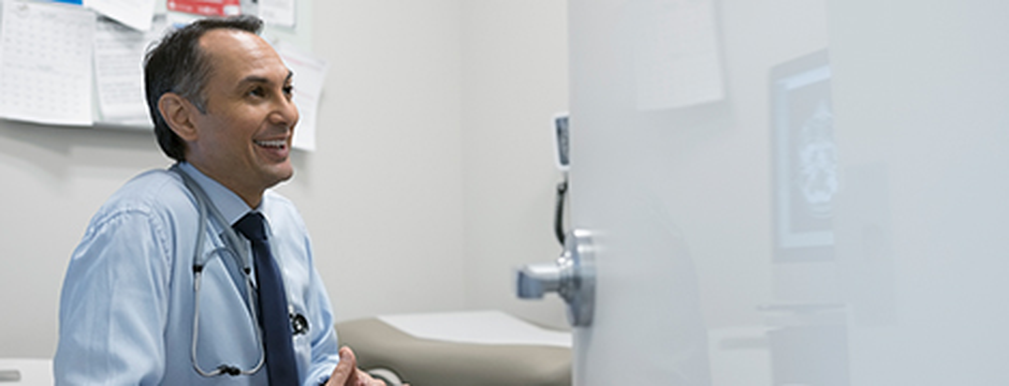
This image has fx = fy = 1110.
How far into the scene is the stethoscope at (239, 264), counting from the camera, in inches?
74.4 in

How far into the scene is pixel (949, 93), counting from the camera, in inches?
31.6 in

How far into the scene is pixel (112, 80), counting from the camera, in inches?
108.7 in

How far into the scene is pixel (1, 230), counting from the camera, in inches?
103.9 in

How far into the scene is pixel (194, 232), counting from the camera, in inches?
72.4 in

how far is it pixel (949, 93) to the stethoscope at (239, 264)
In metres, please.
1.350 m

